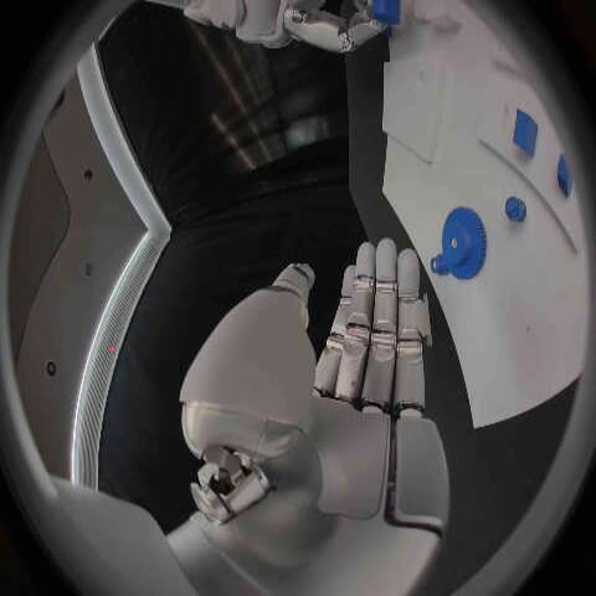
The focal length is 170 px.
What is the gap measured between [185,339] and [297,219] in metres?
0.933

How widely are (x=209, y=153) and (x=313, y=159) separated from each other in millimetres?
801

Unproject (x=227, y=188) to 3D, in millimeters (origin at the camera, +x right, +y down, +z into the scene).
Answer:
(-625, -767, 1271)

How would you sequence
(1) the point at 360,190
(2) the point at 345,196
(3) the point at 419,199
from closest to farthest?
(3) the point at 419,199 < (1) the point at 360,190 < (2) the point at 345,196

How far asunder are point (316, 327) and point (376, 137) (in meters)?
0.591

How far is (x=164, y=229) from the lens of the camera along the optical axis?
4.607 ft

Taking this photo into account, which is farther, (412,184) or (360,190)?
(360,190)

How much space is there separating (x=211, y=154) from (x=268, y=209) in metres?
0.590

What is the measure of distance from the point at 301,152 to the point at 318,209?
38.9cm

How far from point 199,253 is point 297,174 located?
0.920 meters

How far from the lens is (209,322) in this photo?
0.886 meters

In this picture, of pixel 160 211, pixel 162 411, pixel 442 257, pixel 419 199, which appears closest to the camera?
pixel 442 257

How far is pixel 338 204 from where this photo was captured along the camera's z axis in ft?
3.397

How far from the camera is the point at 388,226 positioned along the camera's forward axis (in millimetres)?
356

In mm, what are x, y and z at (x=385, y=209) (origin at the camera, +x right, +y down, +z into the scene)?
(201, -169, 347)

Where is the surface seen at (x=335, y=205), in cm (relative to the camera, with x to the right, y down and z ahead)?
(23.5, -49.1, 103.5)

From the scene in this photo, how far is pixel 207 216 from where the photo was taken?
1402 mm

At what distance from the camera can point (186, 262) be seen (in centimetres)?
119.1

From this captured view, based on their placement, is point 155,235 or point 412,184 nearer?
point 412,184

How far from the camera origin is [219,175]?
3.823ft

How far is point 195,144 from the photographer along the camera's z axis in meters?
0.925

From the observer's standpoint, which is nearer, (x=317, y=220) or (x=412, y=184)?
(x=412, y=184)

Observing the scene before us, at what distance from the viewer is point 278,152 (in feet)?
3.436
